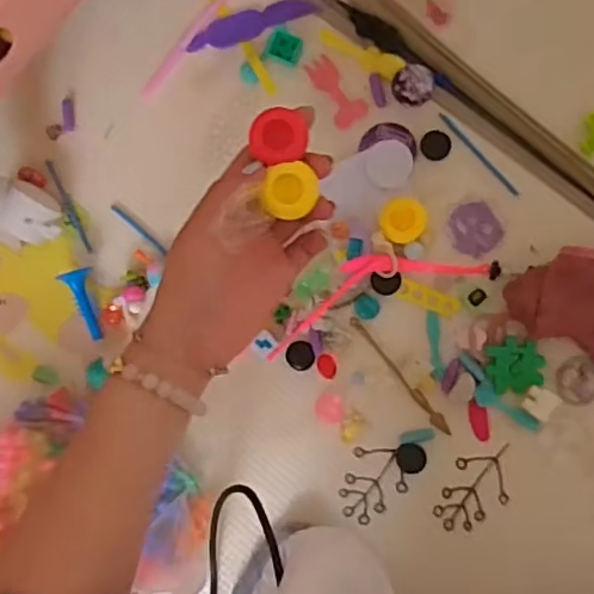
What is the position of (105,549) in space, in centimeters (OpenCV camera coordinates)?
(-9.0, 11.8, 33.2)

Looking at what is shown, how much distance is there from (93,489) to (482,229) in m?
0.30

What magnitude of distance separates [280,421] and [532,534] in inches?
7.64

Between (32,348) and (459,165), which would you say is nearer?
(459,165)

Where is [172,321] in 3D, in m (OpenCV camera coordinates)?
(-0.064, 0.012, 0.358)

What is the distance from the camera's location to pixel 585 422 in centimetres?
46.9

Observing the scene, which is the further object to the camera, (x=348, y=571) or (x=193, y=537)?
(x=193, y=537)

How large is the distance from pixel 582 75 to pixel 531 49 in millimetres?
41

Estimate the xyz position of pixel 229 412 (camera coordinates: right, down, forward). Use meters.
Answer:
(-0.050, 0.085, 0.519)

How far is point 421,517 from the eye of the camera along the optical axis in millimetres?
490

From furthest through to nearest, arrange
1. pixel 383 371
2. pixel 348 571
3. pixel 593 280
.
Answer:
pixel 383 371 → pixel 593 280 → pixel 348 571

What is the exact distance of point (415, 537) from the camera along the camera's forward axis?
490mm

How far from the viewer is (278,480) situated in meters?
0.51

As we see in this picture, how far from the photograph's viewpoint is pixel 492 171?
1.565 ft

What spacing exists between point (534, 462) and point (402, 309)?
0.14 meters

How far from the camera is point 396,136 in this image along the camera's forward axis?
489 mm

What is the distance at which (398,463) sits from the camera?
49.3 cm

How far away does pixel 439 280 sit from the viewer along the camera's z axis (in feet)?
1.59

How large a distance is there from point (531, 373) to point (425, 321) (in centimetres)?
8.1

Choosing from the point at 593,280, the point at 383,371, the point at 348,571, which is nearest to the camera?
the point at 348,571

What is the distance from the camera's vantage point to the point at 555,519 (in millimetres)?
477

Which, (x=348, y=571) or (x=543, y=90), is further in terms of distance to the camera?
(x=543, y=90)

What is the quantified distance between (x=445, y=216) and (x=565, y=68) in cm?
13.7
